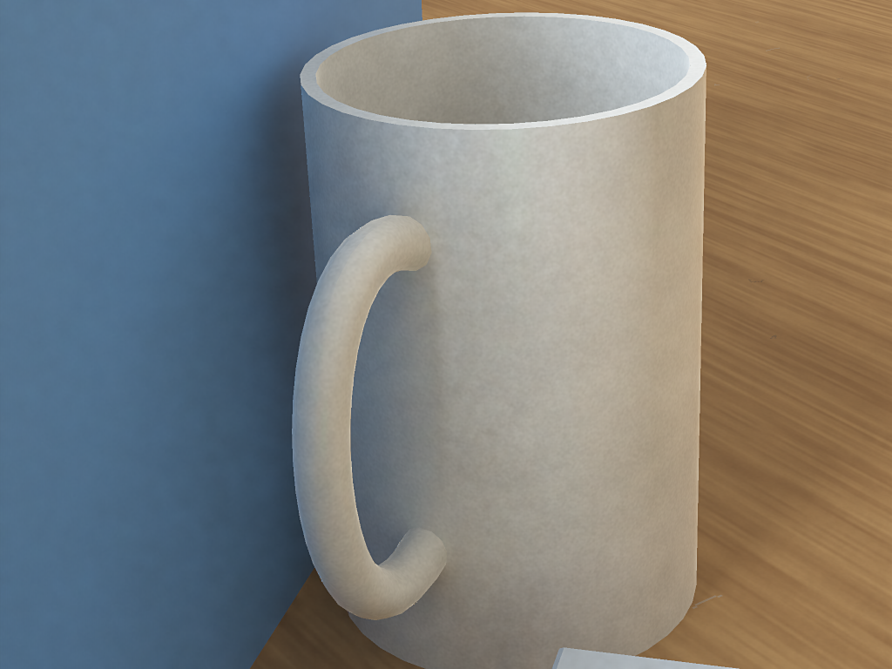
Identify the one closer to the camera: pixel [116, 174] or pixel [769, 658].
Pixel [116, 174].
How much distance separates the camera from the mug located at [503, 335]? I need it in inches.
Approximately 12.5 inches.
How much farther off is pixel [682, 442] than pixel [144, 27]? I need it in inches.
Approximately 2.3 inches.
Pick the farther one: pixel [701, 89] or pixel [707, 384].
Pixel [707, 384].
Pixel [158, 392] closer than 8 inches to the lens? Write 1 for yes and 0 for no.
0
Estimate the true distance between pixel [701, 89] and the mug located at [503, 335]. I need it in inches.
Approximately 2.3 inches.
